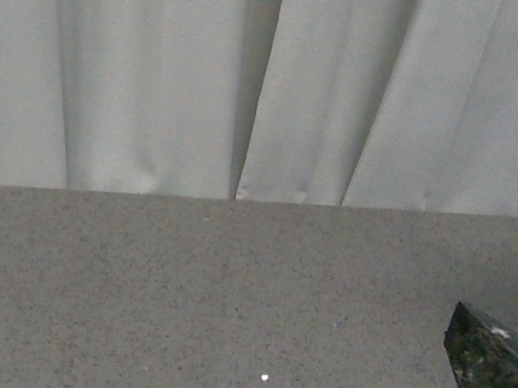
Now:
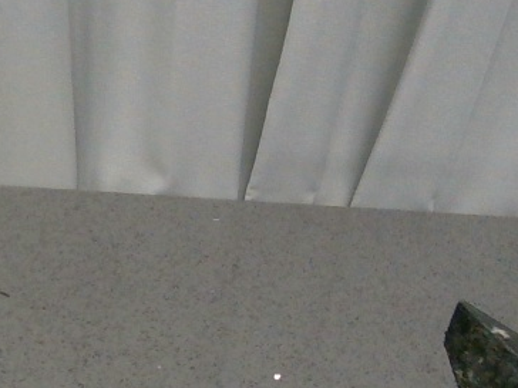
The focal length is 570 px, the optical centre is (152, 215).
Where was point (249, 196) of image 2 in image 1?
[240, 196]
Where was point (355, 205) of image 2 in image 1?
[346, 204]
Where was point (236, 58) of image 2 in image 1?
[226, 57]
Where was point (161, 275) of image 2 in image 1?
[150, 274]
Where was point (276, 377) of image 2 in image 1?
[264, 377]
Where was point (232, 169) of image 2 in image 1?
[223, 169]
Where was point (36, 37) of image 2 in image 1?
[24, 36]
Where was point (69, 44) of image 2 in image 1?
[57, 43]
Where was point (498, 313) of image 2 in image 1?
[488, 313]
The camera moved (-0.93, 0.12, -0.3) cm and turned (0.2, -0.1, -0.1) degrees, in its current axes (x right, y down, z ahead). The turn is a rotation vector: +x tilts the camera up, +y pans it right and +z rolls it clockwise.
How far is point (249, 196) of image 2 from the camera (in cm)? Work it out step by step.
In image 1: (240, 196)
Lens distortion: small
Corrected for the turn = (240, 196) rotated by (-0.2, 0.1, 0.1) degrees = (241, 198)
Disparity in x = 241 − 249 = -8 px, too small to triangulate
Estimated depth ≈ 65.2 cm
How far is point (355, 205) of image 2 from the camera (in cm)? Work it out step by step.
In image 1: (346, 204)
Lens distortion: small
Corrected for the turn = (346, 204) rotated by (-0.2, 0.1, 0.1) degrees = (347, 206)
Disparity in x = 347 − 355 = -8 px, too small to triangulate
Estimated depth ≈ 65.9 cm
